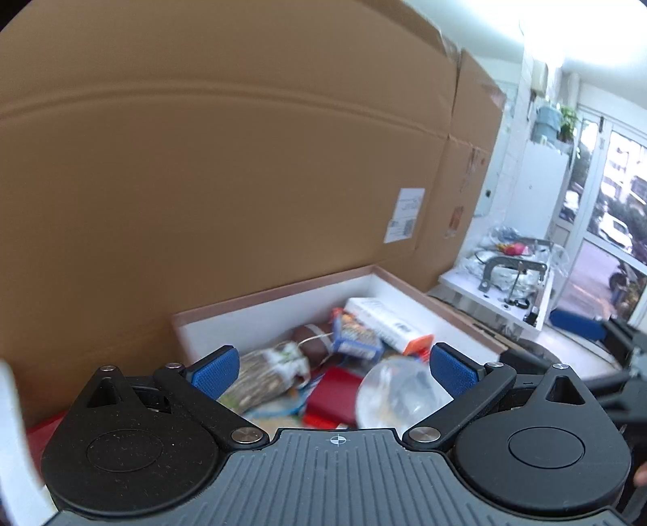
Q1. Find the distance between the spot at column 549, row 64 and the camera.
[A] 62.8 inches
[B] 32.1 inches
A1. B

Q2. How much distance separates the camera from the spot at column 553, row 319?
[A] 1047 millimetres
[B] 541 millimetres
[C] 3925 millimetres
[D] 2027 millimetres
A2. D

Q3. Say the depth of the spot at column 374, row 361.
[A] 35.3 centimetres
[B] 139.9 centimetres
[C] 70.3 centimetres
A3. A

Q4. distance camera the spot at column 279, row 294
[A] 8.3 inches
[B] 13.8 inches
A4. B

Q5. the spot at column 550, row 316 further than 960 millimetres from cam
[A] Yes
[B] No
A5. A

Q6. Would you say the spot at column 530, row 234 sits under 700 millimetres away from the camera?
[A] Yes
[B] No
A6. B

